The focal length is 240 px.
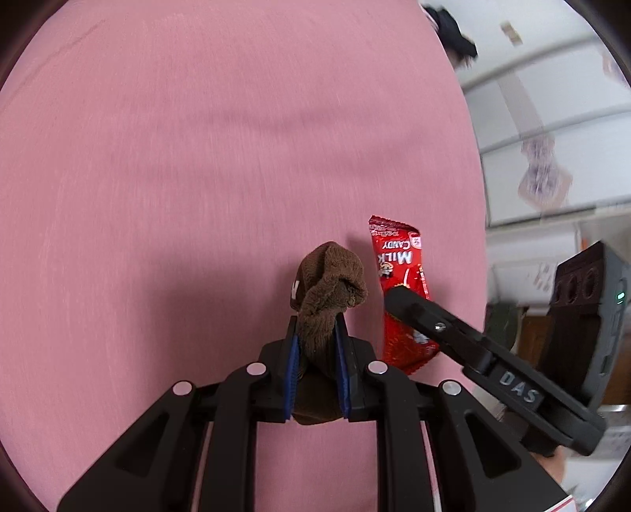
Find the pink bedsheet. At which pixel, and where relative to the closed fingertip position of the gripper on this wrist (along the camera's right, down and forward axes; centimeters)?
(197, 157), offset (-7.9, -10.6, 0.6)

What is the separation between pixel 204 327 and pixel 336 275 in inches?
3.45

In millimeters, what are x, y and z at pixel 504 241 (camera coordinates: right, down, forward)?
(1120, -141, 1132)

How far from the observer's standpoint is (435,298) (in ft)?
0.79

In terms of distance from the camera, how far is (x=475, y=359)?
9.8 cm

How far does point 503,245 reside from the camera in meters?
1.18

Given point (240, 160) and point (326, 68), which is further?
point (326, 68)

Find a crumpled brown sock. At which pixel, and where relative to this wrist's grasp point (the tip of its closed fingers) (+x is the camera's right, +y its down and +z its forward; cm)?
(329, 284), offset (0.6, -2.6, -2.3)

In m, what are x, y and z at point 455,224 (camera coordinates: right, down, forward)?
(0.177, -0.052, 0.272)

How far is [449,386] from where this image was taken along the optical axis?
6.5 cm

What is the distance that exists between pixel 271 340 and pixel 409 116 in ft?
0.96

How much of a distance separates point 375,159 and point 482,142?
1.56 metres

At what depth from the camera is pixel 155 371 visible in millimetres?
115

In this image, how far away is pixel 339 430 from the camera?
0.566ft

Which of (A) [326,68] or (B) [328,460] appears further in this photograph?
(A) [326,68]

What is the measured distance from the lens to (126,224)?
0.373 feet

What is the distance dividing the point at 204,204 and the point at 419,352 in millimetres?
168

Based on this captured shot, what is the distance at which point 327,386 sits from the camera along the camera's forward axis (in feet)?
0.33

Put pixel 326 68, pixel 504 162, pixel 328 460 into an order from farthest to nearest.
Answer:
pixel 504 162 → pixel 326 68 → pixel 328 460
